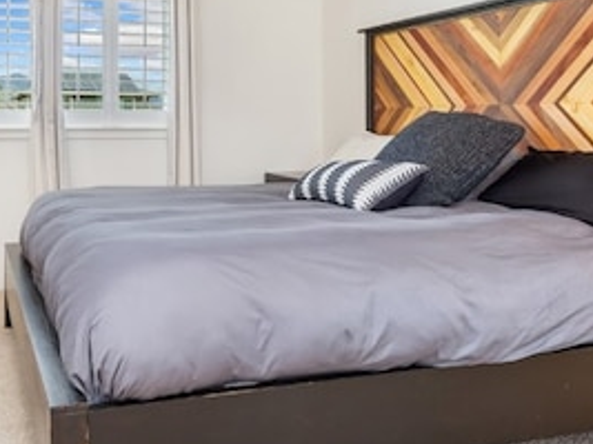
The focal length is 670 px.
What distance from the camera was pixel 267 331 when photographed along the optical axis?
1.61m

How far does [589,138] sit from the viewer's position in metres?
3.05

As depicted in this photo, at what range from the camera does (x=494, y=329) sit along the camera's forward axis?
1.91m

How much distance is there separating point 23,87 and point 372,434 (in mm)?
3006

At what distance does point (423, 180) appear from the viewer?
111 inches

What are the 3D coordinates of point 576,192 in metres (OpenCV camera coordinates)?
(0.95, -0.13, 2.64)

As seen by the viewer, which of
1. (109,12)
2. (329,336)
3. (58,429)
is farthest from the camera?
(109,12)

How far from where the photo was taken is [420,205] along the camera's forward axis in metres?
2.81

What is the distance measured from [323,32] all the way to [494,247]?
9.91ft

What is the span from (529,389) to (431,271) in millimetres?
421

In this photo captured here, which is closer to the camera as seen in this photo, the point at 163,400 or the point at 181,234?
the point at 163,400

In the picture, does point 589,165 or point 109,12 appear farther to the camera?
point 109,12

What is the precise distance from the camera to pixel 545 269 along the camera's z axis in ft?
6.69

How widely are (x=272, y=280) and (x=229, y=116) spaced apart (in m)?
3.00

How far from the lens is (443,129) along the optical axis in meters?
3.05

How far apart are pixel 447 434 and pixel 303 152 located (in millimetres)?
3073

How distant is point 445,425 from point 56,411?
99cm

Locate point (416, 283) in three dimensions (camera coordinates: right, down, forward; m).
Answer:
(0.28, 0.14, 1.83)

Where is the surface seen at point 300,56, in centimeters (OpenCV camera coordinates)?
(2, -116, 469)

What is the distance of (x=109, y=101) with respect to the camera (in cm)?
407

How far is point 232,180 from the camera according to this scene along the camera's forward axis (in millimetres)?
4563

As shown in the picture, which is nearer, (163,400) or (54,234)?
(163,400)

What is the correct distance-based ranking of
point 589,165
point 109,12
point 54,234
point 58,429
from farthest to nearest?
1. point 109,12
2. point 589,165
3. point 54,234
4. point 58,429
